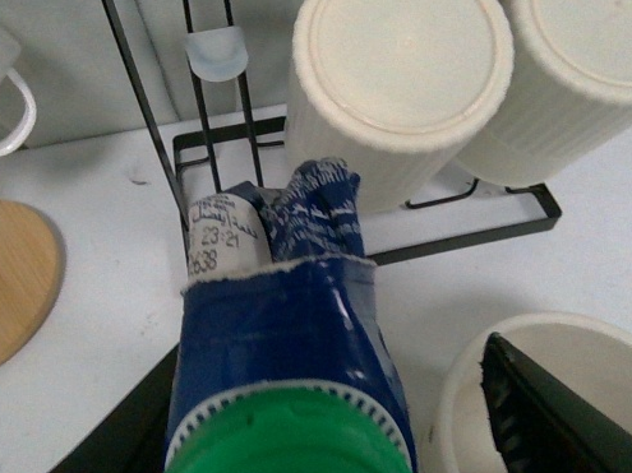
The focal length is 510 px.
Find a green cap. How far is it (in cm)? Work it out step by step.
Location: (291, 458)
Edge pixels: (174, 458), (404, 458)
Span in pixels = 404 - 174 = 230 px
Real span ≈ 2.4 cm
Distance = focal length * real span / span in pixels = 510 * 2.4 / 230 = 5.3 cm
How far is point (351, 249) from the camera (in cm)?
6.9
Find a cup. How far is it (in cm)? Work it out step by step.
Location: (402, 68)
Edge pixels: (292, 73), (510, 76)
Span in pixels = sqrt((510 - 292)^2 + (76 - 73)^2) = 218 px
Real span ≈ 7.2 cm
Distance = focal length * real span / span in pixels = 510 * 7.2 / 218 = 16.8 cm
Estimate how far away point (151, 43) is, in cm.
30.2
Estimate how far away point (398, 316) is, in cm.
28.4
